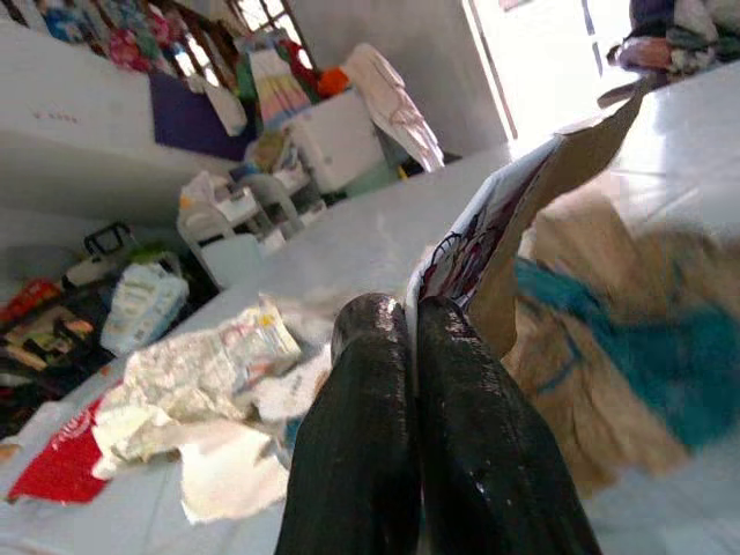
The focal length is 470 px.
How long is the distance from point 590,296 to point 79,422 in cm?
36.5

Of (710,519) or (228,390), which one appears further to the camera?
(228,390)

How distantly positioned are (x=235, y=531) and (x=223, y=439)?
0.067 meters

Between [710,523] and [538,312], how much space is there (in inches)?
3.65

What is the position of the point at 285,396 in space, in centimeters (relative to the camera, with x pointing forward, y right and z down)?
(29.6, -5.5, 7.6)

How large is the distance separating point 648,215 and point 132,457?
1.287 ft

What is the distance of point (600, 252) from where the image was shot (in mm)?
223

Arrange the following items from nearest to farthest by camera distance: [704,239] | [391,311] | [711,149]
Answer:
[391,311]
[704,239]
[711,149]

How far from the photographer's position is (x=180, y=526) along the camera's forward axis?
0.253 m

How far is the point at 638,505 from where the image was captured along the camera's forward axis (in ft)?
0.514

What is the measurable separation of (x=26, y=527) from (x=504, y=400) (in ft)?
1.265

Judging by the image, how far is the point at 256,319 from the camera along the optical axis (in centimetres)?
40.2

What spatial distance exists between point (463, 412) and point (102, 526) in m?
0.308

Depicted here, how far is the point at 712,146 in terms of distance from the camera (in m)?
0.403

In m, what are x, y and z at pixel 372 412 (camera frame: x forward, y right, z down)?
(0.062, 0.000, 0.018)

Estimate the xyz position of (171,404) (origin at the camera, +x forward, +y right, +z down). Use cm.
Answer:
(32.4, -13.9, 8.9)

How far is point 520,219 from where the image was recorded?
11.1 cm

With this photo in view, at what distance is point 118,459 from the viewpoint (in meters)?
0.304

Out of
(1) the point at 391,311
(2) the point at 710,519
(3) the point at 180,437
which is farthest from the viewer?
(3) the point at 180,437

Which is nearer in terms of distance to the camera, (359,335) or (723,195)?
(359,335)

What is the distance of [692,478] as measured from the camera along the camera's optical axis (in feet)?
0.512

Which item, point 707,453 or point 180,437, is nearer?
point 707,453

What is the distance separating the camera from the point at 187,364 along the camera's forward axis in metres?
0.379
